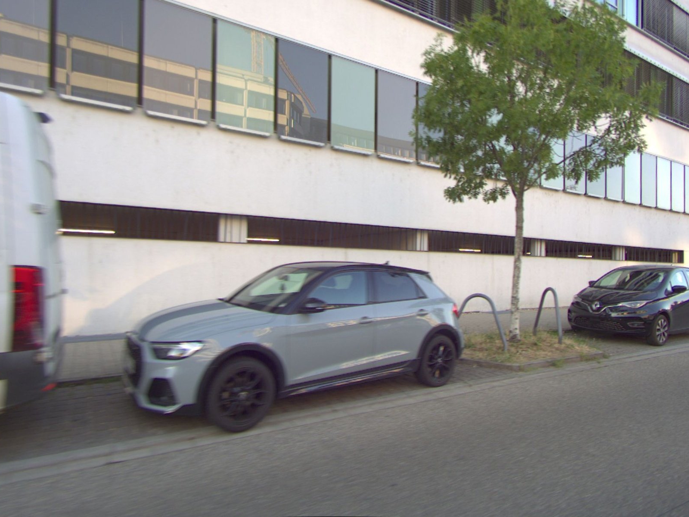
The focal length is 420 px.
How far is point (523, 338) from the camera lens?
289 inches

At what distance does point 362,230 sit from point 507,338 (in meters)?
7.26

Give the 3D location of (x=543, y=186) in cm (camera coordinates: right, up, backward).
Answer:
(691, 240, -1490)

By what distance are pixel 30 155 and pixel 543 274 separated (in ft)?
49.4

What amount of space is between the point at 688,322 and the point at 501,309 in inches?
172

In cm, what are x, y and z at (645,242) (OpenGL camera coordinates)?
(1318, 68, -1887)

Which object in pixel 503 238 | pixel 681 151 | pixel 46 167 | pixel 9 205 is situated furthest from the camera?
pixel 681 151

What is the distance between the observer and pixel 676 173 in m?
20.4

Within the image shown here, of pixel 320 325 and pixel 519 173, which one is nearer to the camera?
pixel 320 325

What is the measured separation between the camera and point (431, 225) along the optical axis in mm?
12084

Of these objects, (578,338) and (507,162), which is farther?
(578,338)

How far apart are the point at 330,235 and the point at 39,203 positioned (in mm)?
12951

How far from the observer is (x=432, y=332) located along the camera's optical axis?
516 centimetres

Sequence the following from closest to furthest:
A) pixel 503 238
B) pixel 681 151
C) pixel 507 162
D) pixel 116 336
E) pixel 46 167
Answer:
pixel 46 167, pixel 507 162, pixel 116 336, pixel 503 238, pixel 681 151

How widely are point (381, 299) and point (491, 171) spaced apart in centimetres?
418

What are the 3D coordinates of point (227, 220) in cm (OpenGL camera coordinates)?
(-255, 79, -915)

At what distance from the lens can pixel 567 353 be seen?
6793 millimetres

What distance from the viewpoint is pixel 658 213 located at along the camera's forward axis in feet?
64.2

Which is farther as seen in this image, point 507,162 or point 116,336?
point 116,336

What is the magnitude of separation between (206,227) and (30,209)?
1074 cm

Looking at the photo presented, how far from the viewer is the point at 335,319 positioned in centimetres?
430

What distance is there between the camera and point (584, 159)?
7185mm

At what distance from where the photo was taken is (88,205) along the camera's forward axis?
8591mm
